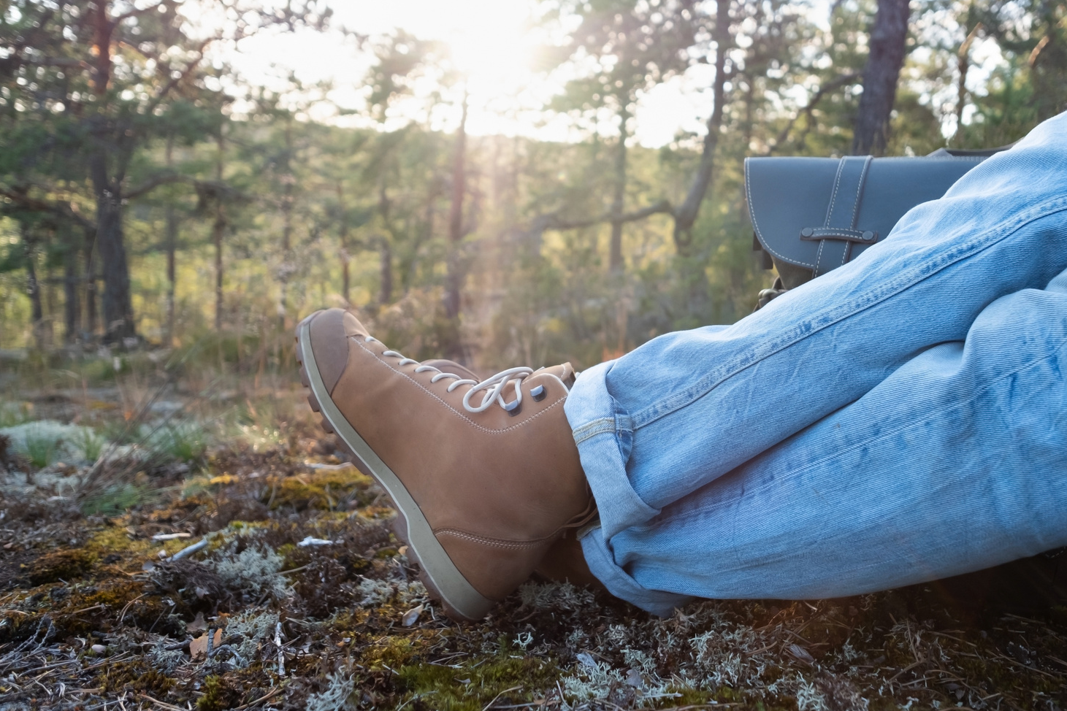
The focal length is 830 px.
Query: does the rolled denim cuff at x=605, y=451 sit further than 40 cm away from the lens
Return a boolean.
Result: true
Query: Is the surface at x=886, y=274 further back in the scene than the brown leather hiking boot at x=451, y=456? Return a boolean.
Result: false
Query: Work out how far the gray leather bag at x=839, y=204 is from the camera's viewpoint.
Result: 86.6 cm
Query: How far off is the boot rubber sole at x=401, y=498 from whoever took this picture?
Result: 75.7 cm
Query: what depth is the white shoelace at x=471, y=383 at
Result: 77.6 cm
Query: Which one's nearer, the surface at x=812, y=523 or the surface at x=1042, y=617?
Result: the surface at x=812, y=523
